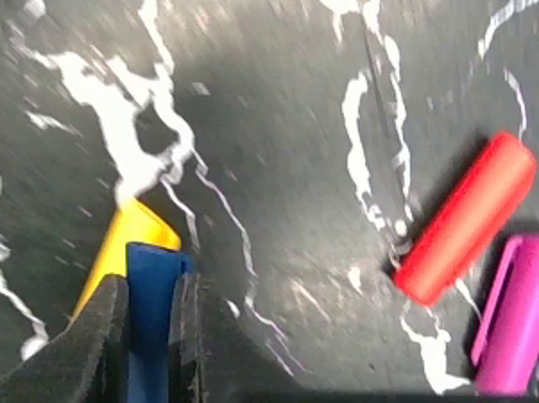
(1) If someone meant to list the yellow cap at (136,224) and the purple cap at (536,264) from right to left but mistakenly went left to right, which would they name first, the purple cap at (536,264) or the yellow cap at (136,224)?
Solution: the yellow cap
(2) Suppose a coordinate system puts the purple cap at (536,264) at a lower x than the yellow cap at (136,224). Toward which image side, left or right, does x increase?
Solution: left
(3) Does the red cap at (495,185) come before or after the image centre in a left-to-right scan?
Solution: after
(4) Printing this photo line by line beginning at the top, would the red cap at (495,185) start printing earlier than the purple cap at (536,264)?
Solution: yes
